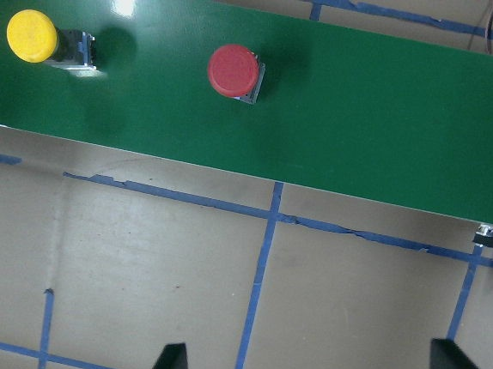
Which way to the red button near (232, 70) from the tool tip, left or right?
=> left
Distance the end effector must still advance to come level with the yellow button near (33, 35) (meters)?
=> 0.167
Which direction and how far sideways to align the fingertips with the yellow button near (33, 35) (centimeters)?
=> left by 20.1
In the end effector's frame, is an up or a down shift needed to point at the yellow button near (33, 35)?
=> up
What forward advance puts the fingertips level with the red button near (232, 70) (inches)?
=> 6.5
